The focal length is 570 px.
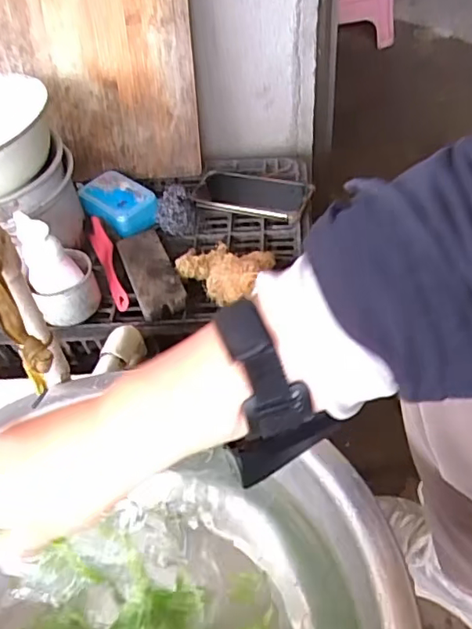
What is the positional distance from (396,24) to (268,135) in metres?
1.392

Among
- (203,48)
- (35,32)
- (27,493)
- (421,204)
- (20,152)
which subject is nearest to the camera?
(421,204)

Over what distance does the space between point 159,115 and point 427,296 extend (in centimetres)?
67.0

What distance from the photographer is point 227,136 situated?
3.099ft

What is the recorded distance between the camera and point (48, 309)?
0.661m

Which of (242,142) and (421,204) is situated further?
(242,142)

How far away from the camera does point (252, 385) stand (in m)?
0.273

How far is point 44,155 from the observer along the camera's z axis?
67.5 cm

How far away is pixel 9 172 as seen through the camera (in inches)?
24.87

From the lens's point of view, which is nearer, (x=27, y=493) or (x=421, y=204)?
(x=421, y=204)

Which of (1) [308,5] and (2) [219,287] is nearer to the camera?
(2) [219,287]

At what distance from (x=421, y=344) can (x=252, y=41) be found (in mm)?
757

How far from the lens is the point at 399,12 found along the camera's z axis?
2261mm

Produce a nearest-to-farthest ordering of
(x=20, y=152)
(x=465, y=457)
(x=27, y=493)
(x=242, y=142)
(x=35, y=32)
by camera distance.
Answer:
(x=27, y=493) → (x=465, y=457) → (x=20, y=152) → (x=35, y=32) → (x=242, y=142)

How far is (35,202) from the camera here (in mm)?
682

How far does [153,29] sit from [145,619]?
2.340 feet

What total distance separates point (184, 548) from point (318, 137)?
0.861 metres

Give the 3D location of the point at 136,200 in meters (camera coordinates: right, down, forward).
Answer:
(-0.135, -0.155, 0.775)

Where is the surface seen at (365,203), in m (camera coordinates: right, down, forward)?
(0.063, -0.054, 0.278)

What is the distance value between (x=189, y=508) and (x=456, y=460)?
0.652 feet

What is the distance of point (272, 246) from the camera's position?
77.0 cm

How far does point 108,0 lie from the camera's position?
755 mm

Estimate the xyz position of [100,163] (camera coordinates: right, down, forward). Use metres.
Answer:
(-0.206, -0.230, 0.867)
